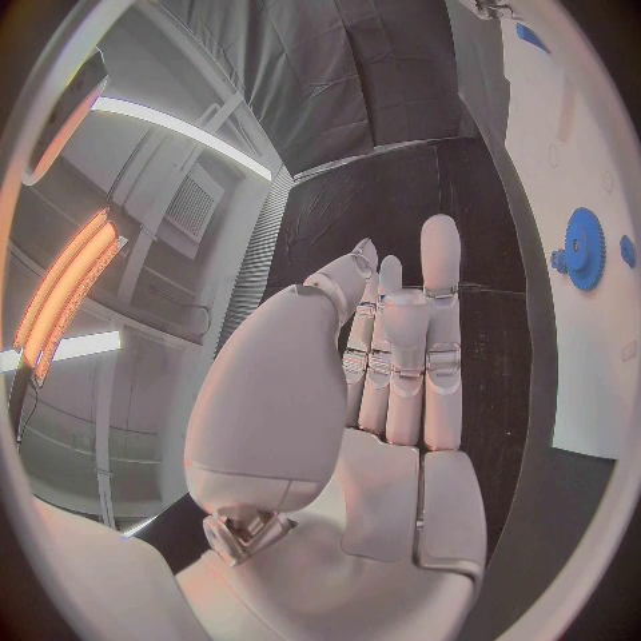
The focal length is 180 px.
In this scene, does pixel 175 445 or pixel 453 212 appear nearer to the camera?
pixel 453 212

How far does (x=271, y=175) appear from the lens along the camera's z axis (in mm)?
1503

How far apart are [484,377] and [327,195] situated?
1093 millimetres

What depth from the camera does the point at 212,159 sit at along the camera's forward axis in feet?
4.56

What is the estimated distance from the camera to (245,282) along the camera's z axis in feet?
3.83

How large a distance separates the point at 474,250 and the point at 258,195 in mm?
1704

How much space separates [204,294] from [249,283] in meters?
0.58

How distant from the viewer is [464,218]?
615 millimetres

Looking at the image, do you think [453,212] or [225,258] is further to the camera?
[225,258]

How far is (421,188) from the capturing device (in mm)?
739

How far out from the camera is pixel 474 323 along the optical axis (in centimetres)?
53.3

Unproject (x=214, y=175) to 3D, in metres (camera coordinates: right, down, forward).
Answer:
(-1.130, -1.217, 1.441)

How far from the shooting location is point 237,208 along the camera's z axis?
1.58 m

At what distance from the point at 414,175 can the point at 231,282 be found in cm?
132.7

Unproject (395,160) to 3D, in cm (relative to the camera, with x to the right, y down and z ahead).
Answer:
(42.6, -76.3, 85.8)

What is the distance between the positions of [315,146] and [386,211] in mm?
673

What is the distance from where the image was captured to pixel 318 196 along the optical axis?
105.9 cm

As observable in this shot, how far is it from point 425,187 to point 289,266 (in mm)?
808

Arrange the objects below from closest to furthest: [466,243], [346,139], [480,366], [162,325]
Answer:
[480,366], [466,243], [346,139], [162,325]

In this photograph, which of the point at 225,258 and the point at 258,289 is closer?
the point at 258,289

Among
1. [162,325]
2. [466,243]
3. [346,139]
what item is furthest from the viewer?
[162,325]

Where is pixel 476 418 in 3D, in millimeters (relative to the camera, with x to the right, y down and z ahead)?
(518, 262, 454)

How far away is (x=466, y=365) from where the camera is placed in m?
0.52
